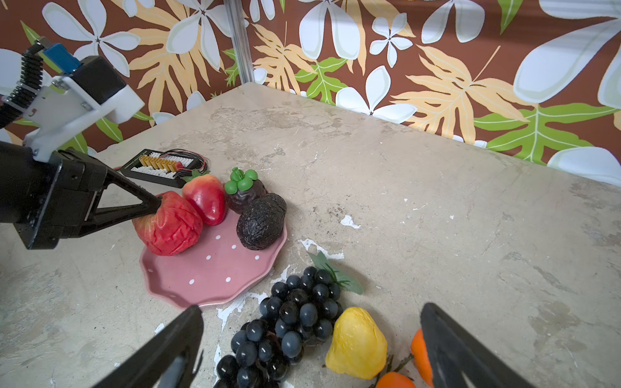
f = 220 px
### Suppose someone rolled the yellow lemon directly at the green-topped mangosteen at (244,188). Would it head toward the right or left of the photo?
left

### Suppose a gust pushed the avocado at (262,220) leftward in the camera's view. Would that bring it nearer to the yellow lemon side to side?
no

